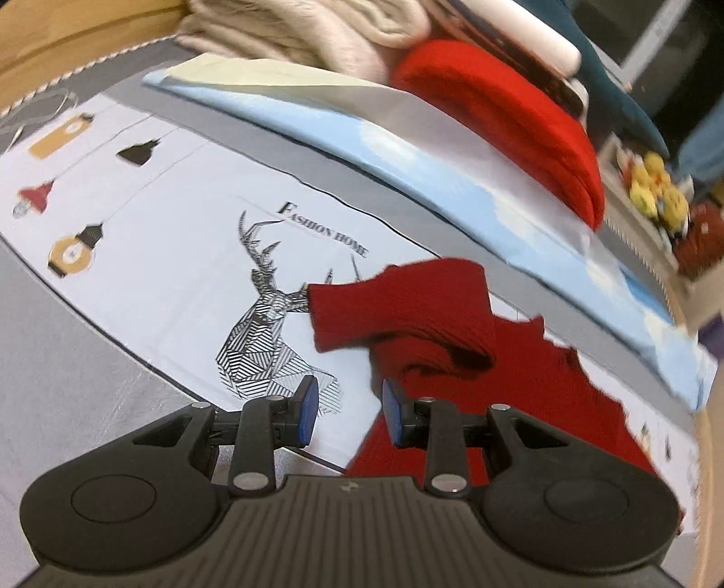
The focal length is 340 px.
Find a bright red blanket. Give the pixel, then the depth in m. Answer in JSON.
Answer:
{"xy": [506, 113], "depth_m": 0.500}

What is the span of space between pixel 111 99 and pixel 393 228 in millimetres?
496

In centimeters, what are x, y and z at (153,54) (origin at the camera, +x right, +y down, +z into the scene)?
(-41.0, -51.0, 45.4)

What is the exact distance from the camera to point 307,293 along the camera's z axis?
0.314 meters

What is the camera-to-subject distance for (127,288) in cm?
24.8

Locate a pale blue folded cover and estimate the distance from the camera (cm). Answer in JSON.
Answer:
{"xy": [449, 170], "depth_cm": 53.3}

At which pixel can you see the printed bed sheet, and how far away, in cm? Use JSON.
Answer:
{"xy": [180, 253], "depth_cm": 28.7}

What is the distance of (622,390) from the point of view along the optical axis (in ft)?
1.550

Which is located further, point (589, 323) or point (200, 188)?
point (589, 323)

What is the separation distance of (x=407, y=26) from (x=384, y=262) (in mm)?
502

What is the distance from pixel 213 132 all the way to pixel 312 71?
20.9 cm

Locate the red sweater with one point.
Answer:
(520, 398)

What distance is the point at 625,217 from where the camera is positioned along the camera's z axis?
96.2cm

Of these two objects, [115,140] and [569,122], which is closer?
[115,140]

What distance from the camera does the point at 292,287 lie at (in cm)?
31.8

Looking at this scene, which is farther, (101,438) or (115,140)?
(115,140)

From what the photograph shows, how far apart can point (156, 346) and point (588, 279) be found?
29.20 inches

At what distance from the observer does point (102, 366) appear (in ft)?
0.679

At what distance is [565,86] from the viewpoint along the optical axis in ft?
1.636

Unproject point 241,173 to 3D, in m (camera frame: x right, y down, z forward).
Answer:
(-0.136, -0.158, 0.374)

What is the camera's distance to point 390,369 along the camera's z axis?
287 mm
